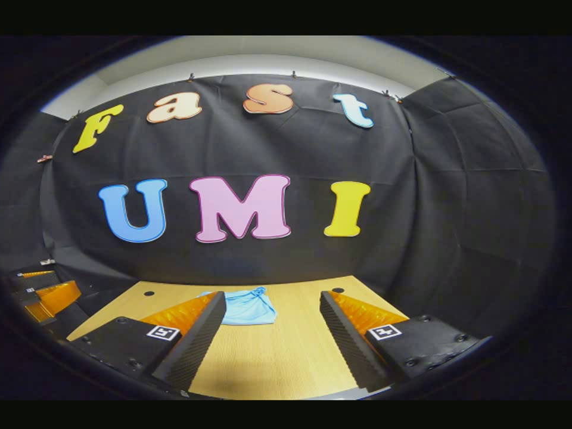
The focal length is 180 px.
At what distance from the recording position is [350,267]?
0.84m

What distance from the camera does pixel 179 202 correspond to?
59.0cm

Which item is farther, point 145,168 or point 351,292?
point 351,292

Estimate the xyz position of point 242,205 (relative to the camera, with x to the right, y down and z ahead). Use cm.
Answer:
(-15.5, -3.7, 64.2)

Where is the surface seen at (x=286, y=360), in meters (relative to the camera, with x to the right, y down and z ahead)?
(0.016, 0.452, 0.327)

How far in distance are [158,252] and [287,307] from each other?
621mm

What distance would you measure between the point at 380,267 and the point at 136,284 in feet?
4.39

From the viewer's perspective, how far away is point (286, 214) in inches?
27.07

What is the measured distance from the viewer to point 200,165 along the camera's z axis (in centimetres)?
56.7

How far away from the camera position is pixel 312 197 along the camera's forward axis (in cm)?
68.7

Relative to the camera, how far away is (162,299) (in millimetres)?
583

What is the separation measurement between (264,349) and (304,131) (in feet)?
2.77

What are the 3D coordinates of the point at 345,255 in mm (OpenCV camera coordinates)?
(288, 214, 806)

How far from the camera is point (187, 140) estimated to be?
1.728ft

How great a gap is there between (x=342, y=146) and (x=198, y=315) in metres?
0.73

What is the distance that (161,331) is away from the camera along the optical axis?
0.174ft

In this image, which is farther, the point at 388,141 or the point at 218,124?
the point at 388,141

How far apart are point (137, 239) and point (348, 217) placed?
0.93 metres

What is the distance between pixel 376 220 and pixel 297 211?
0.40 meters

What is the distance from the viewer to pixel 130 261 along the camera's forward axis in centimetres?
56.9

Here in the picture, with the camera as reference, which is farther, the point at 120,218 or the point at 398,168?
the point at 398,168
